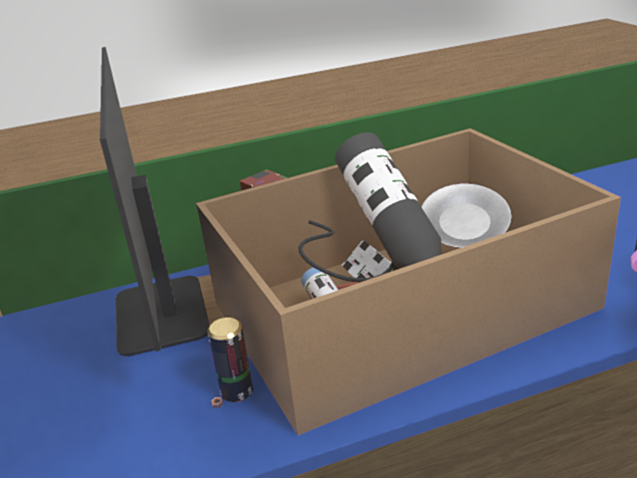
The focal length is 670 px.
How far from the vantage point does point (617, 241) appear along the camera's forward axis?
4.523 feet

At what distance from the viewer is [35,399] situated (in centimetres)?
111.0

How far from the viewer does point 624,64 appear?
1918mm

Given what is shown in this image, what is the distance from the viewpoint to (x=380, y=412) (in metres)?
1.01

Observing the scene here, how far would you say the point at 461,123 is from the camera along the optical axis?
1813 mm

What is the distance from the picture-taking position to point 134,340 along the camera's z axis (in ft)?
3.98

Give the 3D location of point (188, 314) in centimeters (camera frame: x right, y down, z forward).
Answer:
(-24.7, 14.3, 126.9)

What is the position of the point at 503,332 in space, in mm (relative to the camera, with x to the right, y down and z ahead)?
(303, 153, 1094)

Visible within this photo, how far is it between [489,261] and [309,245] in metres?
0.43

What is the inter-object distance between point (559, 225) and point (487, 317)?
0.18 m

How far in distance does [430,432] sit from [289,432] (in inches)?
47.73

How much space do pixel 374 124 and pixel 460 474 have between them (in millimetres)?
1041

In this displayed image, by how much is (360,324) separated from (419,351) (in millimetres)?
132

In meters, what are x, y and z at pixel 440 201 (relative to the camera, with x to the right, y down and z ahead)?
(0.242, -0.074, 1.322)

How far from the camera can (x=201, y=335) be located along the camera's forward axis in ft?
3.97

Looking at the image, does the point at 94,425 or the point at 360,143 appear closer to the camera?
the point at 94,425

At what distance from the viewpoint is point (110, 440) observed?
3.324 feet

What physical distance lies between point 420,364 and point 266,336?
0.25 metres

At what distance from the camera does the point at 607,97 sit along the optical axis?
6.359 feet
